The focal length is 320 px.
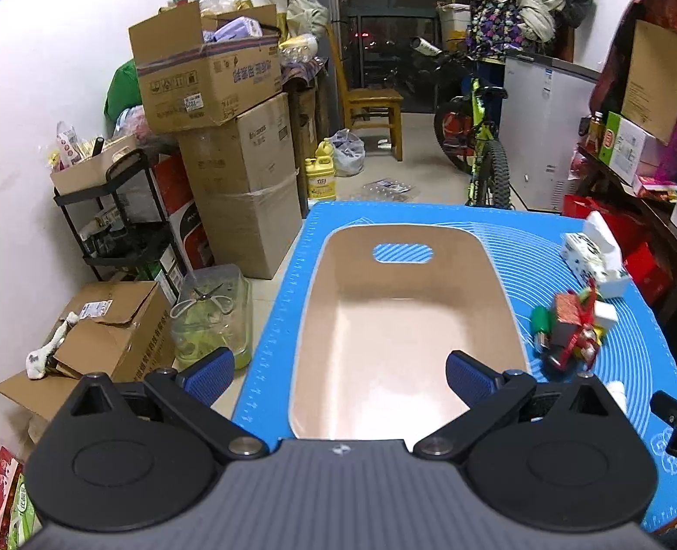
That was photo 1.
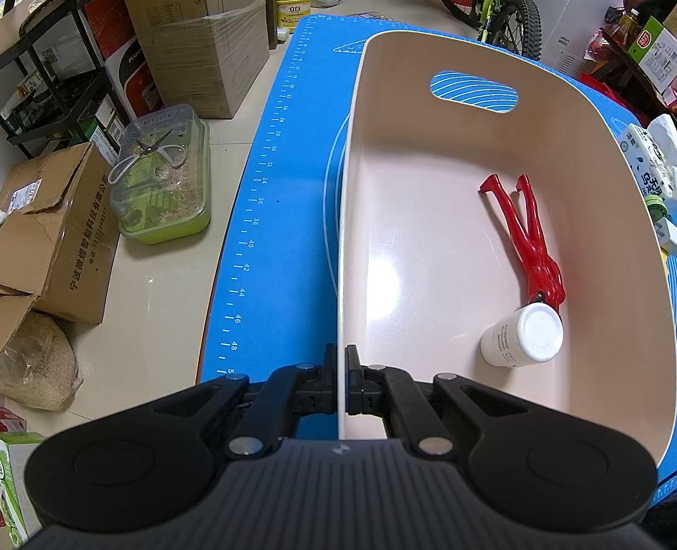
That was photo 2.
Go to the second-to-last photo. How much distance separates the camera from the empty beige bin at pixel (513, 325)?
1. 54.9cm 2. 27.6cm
2. 27.6cm
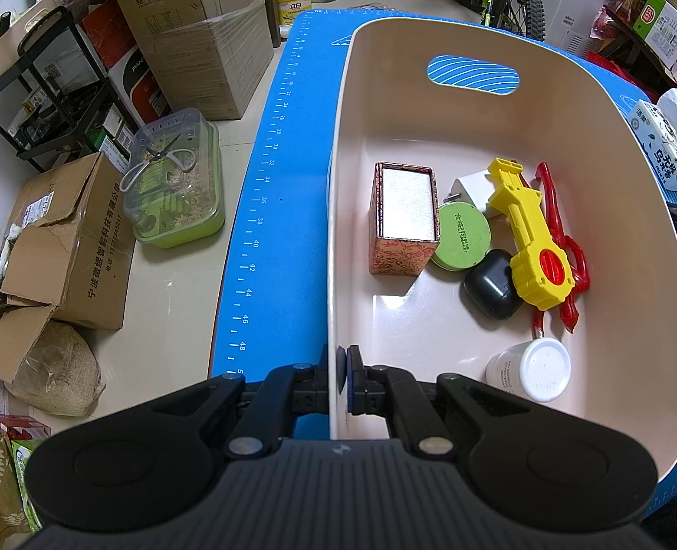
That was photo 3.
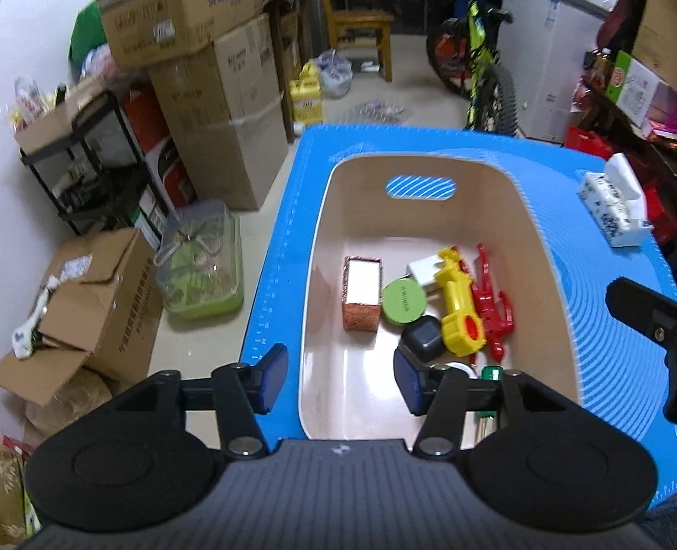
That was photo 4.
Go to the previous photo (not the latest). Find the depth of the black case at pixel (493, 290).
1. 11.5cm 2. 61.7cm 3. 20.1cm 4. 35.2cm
3. 20.1cm
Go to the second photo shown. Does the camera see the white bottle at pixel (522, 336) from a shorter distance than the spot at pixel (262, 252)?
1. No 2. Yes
2. Yes
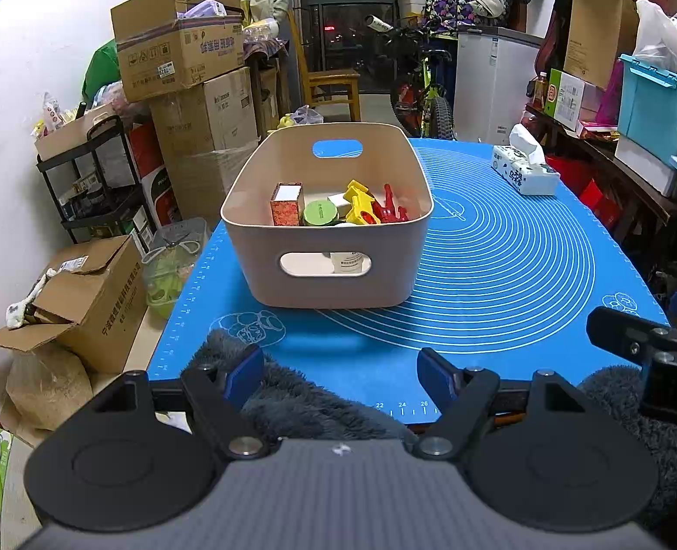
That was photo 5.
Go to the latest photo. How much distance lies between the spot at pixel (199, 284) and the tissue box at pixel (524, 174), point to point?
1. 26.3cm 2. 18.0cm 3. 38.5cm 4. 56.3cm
4. 56.3cm
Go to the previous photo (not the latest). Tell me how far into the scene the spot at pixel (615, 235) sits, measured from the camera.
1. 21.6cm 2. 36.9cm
2. 36.9cm
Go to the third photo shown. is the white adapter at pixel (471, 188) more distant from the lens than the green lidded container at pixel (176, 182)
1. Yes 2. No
2. No
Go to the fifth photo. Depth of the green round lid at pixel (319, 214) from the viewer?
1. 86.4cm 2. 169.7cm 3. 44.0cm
3. 44.0cm
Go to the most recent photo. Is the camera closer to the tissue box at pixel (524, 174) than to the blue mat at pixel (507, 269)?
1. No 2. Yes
1. No
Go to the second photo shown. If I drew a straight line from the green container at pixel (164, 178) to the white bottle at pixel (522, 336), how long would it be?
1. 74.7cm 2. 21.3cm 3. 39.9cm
1. 74.7cm
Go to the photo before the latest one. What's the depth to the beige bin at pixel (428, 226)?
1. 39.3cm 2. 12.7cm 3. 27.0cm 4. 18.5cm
1. 39.3cm
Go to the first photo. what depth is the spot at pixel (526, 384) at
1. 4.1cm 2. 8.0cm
2. 8.0cm
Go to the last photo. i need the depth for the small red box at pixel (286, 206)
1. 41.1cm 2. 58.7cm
1. 41.1cm
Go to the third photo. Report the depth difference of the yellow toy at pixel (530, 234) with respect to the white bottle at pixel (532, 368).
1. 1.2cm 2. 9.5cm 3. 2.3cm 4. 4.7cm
4. 4.7cm
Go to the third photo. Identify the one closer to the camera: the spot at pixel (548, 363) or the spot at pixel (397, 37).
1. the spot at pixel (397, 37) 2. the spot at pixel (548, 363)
2. the spot at pixel (548, 363)
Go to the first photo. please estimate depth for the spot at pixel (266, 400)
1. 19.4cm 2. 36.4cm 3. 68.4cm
2. 36.4cm
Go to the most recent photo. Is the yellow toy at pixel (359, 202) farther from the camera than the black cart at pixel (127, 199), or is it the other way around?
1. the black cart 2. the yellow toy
1. the black cart
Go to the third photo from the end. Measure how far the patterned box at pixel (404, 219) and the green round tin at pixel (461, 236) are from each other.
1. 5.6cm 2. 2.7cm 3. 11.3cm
1. 5.6cm
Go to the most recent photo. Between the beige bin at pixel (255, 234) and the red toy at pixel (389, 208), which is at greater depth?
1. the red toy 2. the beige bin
1. the red toy
